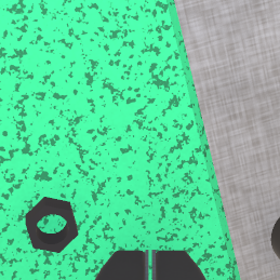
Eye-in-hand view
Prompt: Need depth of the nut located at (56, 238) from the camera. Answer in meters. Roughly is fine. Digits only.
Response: 0.13

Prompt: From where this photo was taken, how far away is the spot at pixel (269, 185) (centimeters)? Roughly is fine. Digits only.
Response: 83

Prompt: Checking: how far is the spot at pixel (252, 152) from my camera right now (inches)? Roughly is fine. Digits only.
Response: 32

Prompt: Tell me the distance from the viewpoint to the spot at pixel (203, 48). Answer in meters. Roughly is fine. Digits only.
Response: 0.76

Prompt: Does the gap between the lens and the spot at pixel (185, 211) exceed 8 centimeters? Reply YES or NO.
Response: YES

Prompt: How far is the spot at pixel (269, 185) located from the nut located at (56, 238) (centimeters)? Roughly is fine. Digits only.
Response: 72

